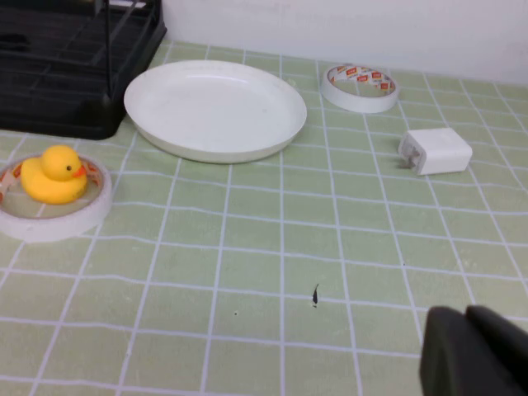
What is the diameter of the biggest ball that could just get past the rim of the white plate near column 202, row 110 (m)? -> 0.178 metres.
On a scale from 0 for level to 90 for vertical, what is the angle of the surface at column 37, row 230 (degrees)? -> 73°.
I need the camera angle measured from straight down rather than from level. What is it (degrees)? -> 51°.
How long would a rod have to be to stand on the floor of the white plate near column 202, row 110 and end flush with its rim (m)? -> 0.015 metres.
